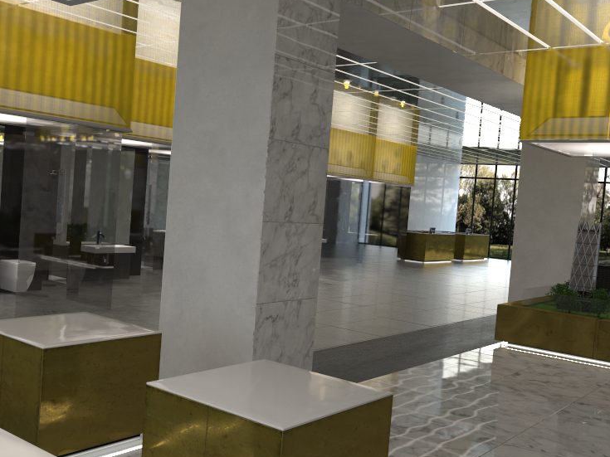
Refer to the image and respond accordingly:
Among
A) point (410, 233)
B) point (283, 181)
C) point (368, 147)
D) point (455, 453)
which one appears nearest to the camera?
point (455, 453)

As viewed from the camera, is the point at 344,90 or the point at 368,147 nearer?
the point at 344,90

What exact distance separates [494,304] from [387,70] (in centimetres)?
869

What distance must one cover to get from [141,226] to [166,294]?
12431 mm

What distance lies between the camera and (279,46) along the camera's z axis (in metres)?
8.56

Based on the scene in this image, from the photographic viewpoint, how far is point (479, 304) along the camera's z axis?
2216cm

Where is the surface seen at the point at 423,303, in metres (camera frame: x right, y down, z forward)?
(3.29, 2.14, 21.31)

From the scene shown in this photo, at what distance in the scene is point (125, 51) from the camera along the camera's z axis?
47.4 feet

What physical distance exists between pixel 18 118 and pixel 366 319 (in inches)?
358

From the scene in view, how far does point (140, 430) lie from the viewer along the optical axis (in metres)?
7.19

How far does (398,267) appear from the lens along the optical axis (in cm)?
3361

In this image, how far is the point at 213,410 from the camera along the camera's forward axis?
4960mm

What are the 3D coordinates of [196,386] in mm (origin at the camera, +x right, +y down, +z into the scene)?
(-837, 1216, 5375)

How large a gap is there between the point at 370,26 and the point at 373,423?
23.4 feet

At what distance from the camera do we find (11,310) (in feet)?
44.6

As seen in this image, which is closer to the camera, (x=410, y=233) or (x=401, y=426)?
(x=401, y=426)

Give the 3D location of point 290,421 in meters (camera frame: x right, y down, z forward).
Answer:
(-0.11, 1.29, 4.81)

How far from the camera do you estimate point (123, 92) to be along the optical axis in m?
14.5

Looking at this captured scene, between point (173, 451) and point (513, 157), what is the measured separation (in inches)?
1501

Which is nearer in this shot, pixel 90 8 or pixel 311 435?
pixel 311 435

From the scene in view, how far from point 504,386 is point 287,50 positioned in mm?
6437

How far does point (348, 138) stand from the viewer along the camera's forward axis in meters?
31.6

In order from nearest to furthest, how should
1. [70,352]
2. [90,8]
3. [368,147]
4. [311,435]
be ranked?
[311,435] < [70,352] < [90,8] < [368,147]
